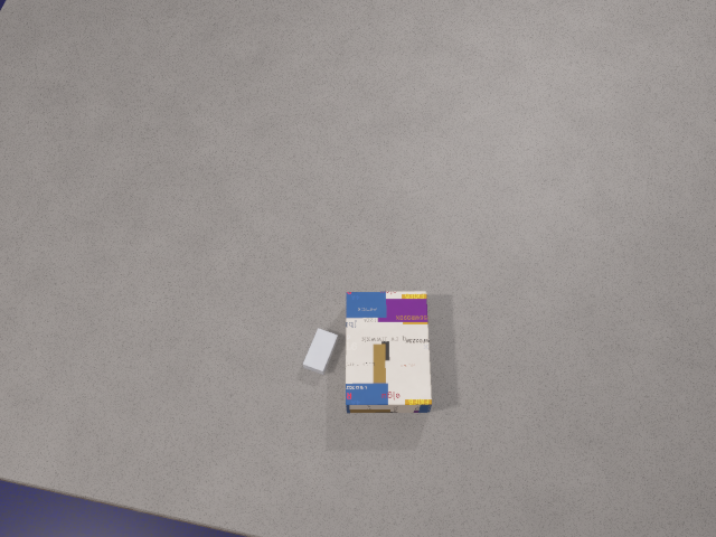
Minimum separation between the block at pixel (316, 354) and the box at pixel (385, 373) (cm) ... 1.1 cm
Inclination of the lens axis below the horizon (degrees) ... 65°
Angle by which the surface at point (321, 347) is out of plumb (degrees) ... 90°
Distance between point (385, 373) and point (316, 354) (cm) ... 9.2 cm
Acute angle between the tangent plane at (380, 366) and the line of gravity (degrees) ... 90°
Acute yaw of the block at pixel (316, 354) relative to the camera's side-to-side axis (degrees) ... 69°
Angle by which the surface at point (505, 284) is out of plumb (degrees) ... 90°
